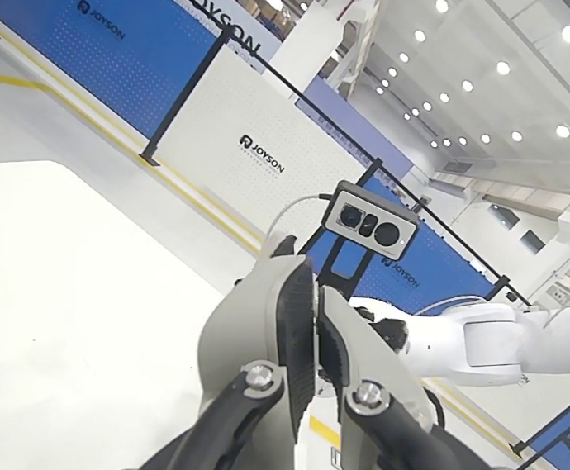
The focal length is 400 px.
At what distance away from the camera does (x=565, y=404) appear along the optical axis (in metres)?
3.565

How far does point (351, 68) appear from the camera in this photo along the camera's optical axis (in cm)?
702.9

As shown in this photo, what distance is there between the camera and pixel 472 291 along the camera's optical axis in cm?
330.2

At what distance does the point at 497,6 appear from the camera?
4978 millimetres

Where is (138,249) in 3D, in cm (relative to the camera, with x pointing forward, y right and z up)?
(67.5, -24.0, -2.6)

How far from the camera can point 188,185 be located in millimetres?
3396

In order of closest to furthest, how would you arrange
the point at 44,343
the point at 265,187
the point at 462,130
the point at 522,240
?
the point at 44,343
the point at 265,187
the point at 522,240
the point at 462,130

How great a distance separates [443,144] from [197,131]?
5.481m

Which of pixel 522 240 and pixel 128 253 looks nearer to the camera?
pixel 128 253

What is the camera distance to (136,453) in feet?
1.178

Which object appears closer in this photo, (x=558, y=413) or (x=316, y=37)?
(x=558, y=413)

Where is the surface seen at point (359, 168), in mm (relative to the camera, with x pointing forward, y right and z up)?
(3230, 600, 524)

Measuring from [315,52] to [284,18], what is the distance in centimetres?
174.5

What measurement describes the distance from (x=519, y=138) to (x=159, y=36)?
6.374 m

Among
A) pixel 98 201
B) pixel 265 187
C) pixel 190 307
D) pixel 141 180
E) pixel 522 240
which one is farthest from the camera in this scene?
pixel 522 240

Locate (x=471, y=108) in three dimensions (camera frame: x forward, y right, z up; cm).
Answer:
(707.1, 330.6, 225.5)

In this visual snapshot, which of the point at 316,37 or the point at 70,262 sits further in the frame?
the point at 316,37

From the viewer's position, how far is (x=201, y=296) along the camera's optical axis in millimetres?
698

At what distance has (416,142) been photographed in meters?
7.386

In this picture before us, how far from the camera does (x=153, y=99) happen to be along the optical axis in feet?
10.659

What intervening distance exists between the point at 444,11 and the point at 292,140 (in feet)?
13.344

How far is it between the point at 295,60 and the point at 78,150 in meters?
4.130

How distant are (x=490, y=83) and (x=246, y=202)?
504.4cm
